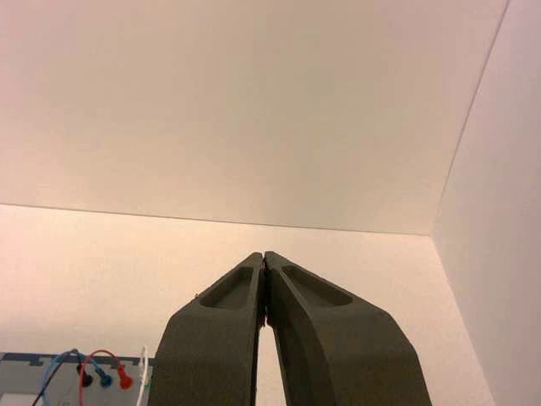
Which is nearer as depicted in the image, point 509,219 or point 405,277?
point 509,219

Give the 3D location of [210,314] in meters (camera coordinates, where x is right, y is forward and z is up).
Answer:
(-0.014, 0.083, -0.026)

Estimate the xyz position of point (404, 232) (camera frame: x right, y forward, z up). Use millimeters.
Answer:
(263, 733, -58)

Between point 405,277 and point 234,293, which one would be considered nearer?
point 234,293

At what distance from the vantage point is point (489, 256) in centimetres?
52.3

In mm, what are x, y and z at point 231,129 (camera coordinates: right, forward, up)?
(-71, 640, 131)

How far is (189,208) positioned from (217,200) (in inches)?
2.58

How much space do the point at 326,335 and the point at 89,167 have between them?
0.740 m

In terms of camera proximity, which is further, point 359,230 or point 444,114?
point 359,230

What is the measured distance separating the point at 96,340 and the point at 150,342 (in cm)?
8.3

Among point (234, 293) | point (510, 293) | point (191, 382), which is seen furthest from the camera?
point (510, 293)

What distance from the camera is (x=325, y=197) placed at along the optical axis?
2.305 ft

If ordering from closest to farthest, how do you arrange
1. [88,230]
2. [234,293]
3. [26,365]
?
[234,293], [26,365], [88,230]

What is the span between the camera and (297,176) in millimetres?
682

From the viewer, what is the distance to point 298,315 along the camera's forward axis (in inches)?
3.57

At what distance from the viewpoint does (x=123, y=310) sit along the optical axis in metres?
0.562

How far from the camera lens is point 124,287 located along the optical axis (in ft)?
1.969

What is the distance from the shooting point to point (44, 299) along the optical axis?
571mm

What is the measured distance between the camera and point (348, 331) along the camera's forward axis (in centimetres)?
7.8

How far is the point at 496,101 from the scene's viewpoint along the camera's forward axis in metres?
0.532

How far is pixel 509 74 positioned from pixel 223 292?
562mm

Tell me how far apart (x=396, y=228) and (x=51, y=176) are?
72.0cm

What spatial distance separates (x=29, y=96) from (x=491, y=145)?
77.8 cm
